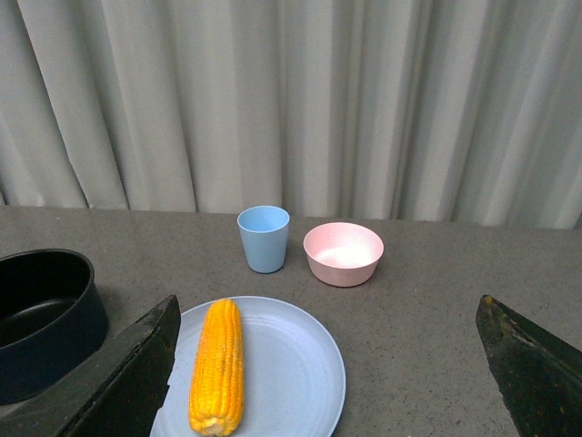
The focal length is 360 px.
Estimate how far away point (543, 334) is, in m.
0.08
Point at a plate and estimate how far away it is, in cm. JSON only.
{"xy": [294, 363], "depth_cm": 41.1}
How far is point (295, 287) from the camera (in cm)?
53.4
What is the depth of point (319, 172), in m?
0.68
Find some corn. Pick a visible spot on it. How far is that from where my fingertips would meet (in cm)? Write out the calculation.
Where the fingertips would meet: pixel (319, 304), depth ≈ 10.0 cm
Corn: pixel (216, 396), depth ≈ 33.0 cm
Forward = object depth − fingertip depth = 33.0 − 10.0 = 23.0 cm
Right of the fingertips ≈ -7.6 cm
Down from the fingertips ≈ 13.6 cm
Straight-line distance = √(forward² + right² + down²) = √(23.0² + (-7.6)² + 13.6²) = 27.8 cm
